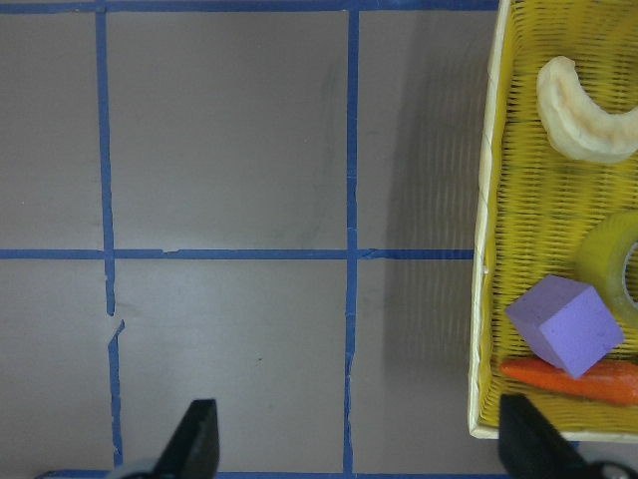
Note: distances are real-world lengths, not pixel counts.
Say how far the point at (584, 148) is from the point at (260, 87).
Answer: 29.5 cm
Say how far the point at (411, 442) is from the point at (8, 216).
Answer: 47.2 cm
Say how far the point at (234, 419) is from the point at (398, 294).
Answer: 21.5 cm
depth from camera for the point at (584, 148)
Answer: 39.6 cm
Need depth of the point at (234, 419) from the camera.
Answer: 48.4 cm
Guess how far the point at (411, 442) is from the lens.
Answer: 48.4 cm
